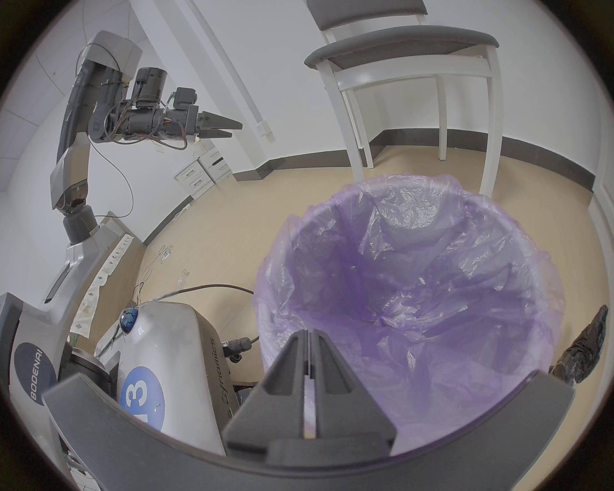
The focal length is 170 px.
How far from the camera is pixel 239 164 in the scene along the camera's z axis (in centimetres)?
126.2

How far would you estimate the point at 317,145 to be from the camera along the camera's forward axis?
2.634ft

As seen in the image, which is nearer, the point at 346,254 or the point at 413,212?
the point at 413,212

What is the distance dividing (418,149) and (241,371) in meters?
1.109

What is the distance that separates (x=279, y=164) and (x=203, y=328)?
118.7cm

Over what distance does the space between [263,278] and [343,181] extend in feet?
2.210

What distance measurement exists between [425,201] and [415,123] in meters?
0.842

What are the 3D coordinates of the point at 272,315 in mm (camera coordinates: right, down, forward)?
(-26, 53, 118)

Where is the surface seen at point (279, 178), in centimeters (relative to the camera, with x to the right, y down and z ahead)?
(-18.1, -44.7, 105.7)

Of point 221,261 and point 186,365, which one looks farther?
point 221,261

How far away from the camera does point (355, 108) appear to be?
0.506m

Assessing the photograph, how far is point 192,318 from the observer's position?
0.192 meters

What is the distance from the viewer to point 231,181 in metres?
1.708

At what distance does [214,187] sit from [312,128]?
1774 mm

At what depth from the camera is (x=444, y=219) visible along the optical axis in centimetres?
13.2

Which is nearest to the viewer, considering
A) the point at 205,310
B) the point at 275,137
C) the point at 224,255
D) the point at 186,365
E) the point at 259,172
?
the point at 186,365

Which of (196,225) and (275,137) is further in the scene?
(196,225)

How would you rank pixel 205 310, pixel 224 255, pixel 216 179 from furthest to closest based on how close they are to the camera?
pixel 216 179
pixel 224 255
pixel 205 310

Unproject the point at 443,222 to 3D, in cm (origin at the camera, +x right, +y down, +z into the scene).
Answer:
(13.5, -2.3, 13.4)

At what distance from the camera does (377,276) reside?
206mm

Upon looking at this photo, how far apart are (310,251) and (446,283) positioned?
15.7cm

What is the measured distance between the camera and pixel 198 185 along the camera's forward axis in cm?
205.9

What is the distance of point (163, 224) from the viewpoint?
6.439 ft
